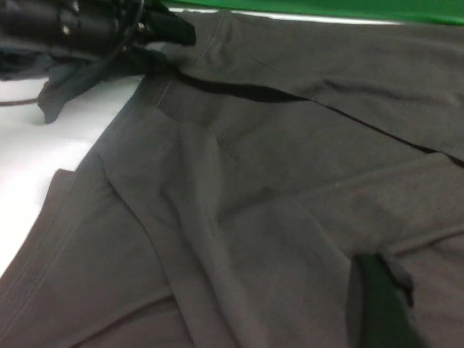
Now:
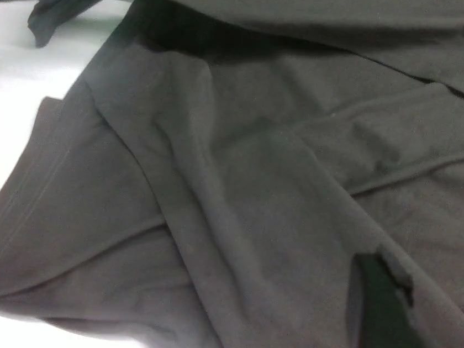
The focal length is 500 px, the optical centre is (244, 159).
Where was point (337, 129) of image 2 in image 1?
[341, 199]
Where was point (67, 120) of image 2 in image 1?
[78, 192]
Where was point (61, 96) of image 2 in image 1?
[73, 168]
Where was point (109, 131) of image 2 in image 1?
[118, 202]
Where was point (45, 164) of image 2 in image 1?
[56, 235]
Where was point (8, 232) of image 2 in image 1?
[17, 304]
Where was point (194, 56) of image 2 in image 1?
[202, 127]
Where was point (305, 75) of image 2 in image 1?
[309, 145]
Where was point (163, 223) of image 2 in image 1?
[170, 295]
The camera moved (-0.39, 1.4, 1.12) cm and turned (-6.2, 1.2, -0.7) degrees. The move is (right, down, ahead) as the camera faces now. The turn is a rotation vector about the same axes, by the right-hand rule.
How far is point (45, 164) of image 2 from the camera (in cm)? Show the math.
In image 1: (56, 235)
Lens distortion: small
Corrected for the turn = (56, 235) rotated by (6.2, -1.2, 0.7) degrees = (45, 178)
Disparity in y = 178 - 164 = 14 px
Pixels from centre = 178 - 159 = 19 px
Depth = (focal length · move down - pixels from centre · move ahead) / disparity = (500 · 1.4 - 19 · 1.12) / 14 = (700 - 21.28) / 14 = 678.72 / 14 = 48.5 cm
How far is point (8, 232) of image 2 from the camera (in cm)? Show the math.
In image 1: (17, 304)
Lens distortion: small
Corrected for the turn = (17, 304) rotated by (6.2, -1.2, 0.7) degrees = (9, 245)
Disparity in y = 245 - 232 = 13 px
Pixels from centre = 245 - 159 = 86 px
Depth = (focal length · move down - pixels from centre · move ahead) / disparity = (500 · 1.4 - 86 · 1.12) / 13 = (700 - 96.32) / 13 = 603.68 / 13 = 46.4 cm
